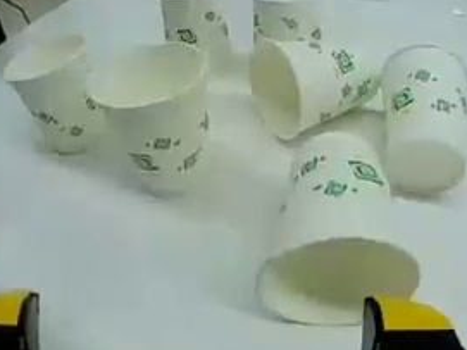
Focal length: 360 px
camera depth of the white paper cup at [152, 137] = 0.204 m
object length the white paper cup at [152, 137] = 0.097 m
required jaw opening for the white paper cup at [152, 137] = 0.059 m
